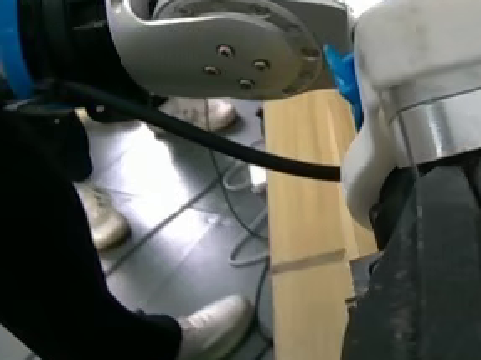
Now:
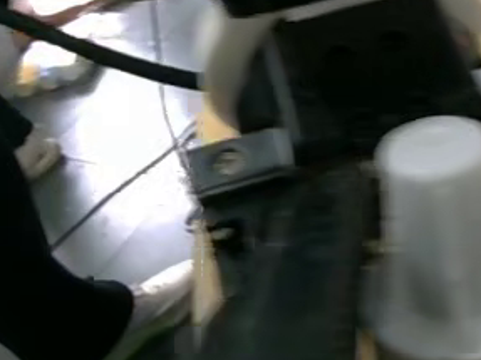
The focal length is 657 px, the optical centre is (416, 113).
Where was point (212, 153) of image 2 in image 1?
[369, 270]
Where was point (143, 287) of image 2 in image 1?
[190, 320]
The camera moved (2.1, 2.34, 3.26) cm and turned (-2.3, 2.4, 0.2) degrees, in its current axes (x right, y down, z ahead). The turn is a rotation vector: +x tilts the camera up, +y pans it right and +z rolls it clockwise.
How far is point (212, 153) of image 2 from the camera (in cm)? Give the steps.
Match in image 1: (369, 270)
Lens distortion: small
Without the rotation = (369, 270) rotated by (2.3, -2.4, -0.2) degrees = (342, 243)
Shift in x = 342 - 212 = 130 px
Pixels from centre = 342 - 416 = -74 px
Depth = (focal length * move right - pixels from centre * move ahead) / shift = (657 * 2.1 - (-74) * 3.26) / 130 = (1379.7 - (-241.24)) / 130 = 1620.94 / 130 = 12.5 cm
